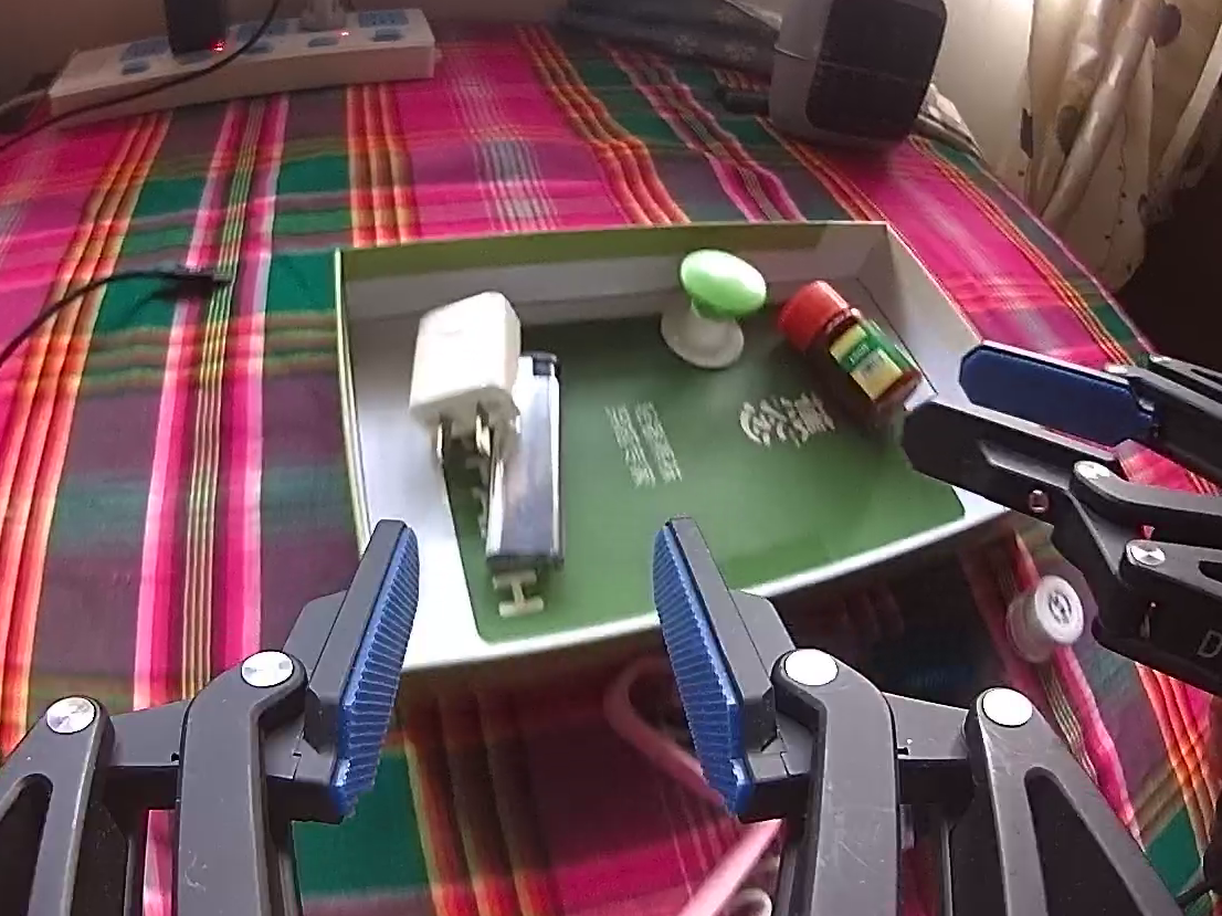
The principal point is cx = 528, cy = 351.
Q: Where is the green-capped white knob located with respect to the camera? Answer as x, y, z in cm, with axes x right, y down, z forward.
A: [6.6, -2.1, 23.5]
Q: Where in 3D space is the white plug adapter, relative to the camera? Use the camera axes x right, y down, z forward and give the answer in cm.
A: [-2.1, -0.3, 21.2]
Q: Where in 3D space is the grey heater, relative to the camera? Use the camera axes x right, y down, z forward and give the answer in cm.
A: [20.7, -19.7, 36.1]
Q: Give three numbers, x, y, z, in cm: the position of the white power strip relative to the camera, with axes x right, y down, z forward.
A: [-17.7, -18.4, 36.8]
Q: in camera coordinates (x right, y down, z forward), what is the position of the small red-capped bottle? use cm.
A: [11.8, -0.1, 23.4]
